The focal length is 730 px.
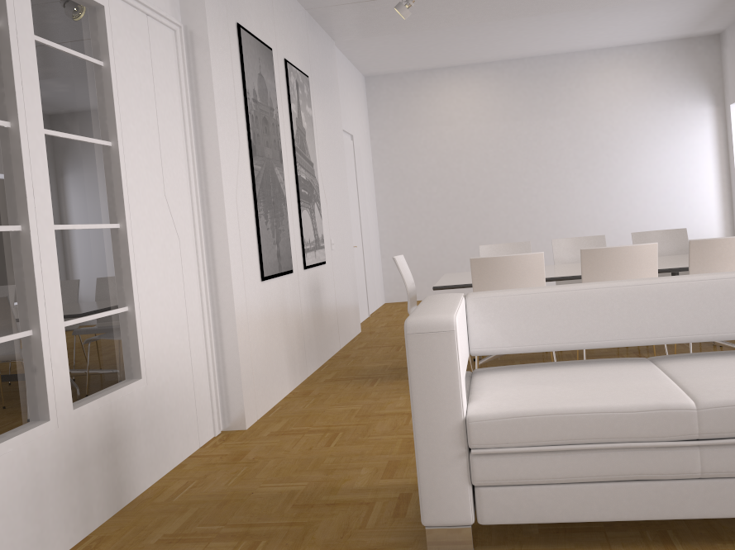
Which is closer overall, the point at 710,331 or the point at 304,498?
the point at 710,331

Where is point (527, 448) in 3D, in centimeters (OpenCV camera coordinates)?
(54, 58, 247)

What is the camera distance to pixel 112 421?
3.39m

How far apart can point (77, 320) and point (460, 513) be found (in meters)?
1.83

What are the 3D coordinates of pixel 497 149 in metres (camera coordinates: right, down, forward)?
(1.95, -1.90, 10.92)

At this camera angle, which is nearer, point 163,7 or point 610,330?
point 610,330

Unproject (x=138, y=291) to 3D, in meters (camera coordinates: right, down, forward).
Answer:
(-1.15, 0.08, 3.71)

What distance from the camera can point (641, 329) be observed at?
298cm

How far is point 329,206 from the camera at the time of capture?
735 centimetres

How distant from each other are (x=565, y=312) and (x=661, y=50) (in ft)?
28.9

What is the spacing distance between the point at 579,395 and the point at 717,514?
0.57 m

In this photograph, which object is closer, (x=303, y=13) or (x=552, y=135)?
(x=303, y=13)

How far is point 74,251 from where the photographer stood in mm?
3263

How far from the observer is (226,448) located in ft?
13.9

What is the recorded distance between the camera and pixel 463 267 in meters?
11.1

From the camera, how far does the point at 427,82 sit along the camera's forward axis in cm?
1101

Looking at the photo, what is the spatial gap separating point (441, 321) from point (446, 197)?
875 centimetres

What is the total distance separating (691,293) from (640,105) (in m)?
8.41

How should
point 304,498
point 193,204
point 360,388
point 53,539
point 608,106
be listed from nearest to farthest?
point 53,539 < point 304,498 < point 193,204 < point 360,388 < point 608,106

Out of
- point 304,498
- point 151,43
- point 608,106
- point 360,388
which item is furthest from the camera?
point 608,106

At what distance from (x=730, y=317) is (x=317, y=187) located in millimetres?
4489

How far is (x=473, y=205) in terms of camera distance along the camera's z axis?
11037 millimetres

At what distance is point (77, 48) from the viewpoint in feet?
11.1
